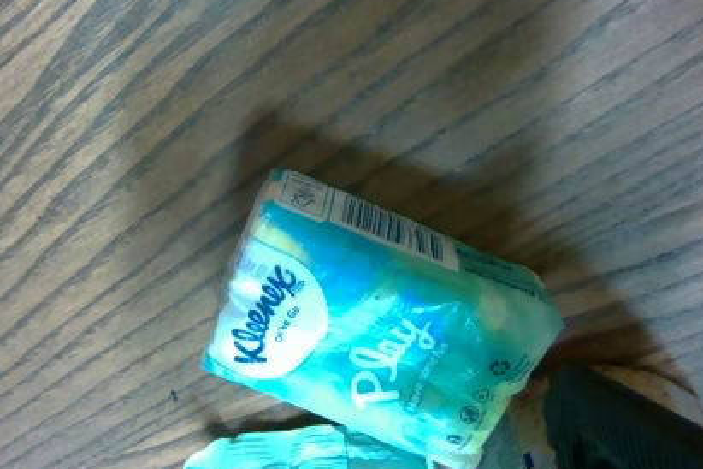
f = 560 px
How far are you from the mint-green crinkled plastic packet at (x=383, y=326)? Measure from the fingertips. Answer: About 0.04 metres.
